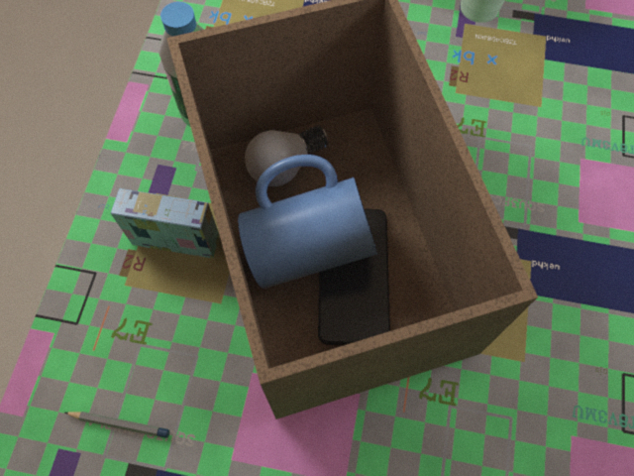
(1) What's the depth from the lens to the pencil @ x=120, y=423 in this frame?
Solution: Approx. 0.555 m
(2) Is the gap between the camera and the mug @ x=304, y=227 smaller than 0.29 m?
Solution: No
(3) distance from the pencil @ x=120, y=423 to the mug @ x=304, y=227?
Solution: Approx. 0.239 m
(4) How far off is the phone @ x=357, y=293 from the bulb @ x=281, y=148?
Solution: Approx. 0.159 m
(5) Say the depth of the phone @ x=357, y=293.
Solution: Approx. 0.600 m
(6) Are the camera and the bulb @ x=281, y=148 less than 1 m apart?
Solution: Yes
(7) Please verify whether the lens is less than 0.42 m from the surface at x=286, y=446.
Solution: No
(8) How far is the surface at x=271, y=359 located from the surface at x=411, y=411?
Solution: Approx. 0.137 m
